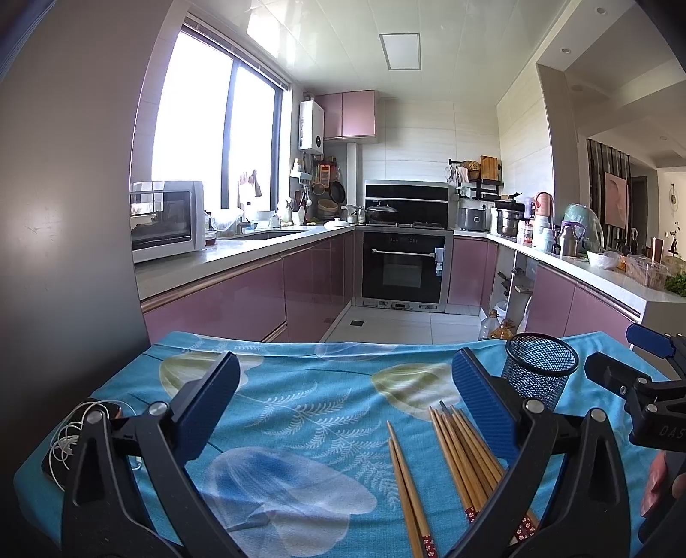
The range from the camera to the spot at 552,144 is 4.1 feet.
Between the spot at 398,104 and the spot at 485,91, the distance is 3.4 feet.
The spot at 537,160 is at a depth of 4.9 feet.
